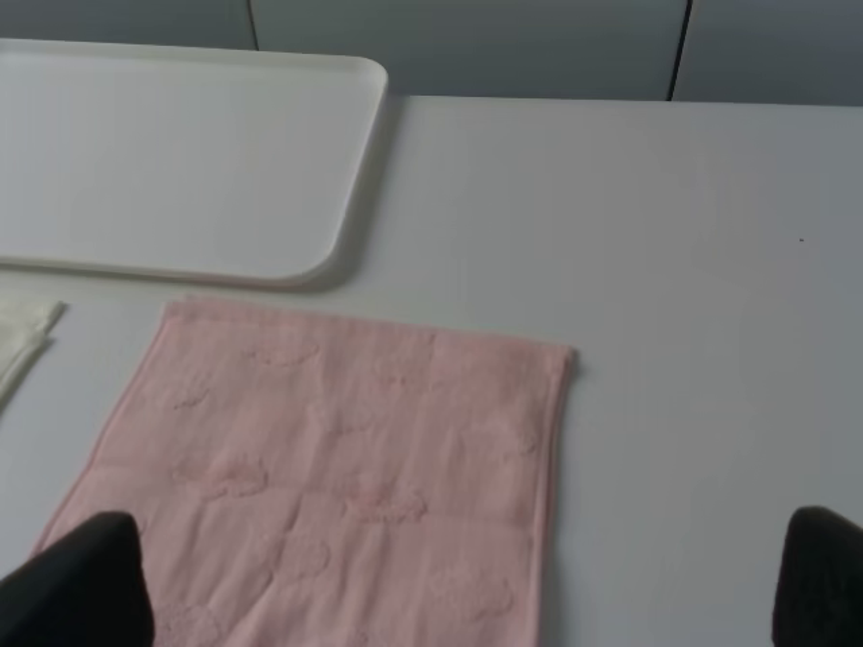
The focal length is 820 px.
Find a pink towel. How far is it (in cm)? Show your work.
Position in the image: (333, 479)
Opposite edges: (89, 462), (548, 515)
Apparent size = sqrt((548 - 89)^2 + (515 - 462)^2) = 462 px
True size ≈ 23.5 cm
Depth = focal length * true size / apparent size = 820 * 23.5 / 462 = 41.7 cm
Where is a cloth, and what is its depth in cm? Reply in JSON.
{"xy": [28, 317], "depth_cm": 49.1}
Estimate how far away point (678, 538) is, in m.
0.396
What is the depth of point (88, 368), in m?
0.466
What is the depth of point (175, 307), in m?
0.492
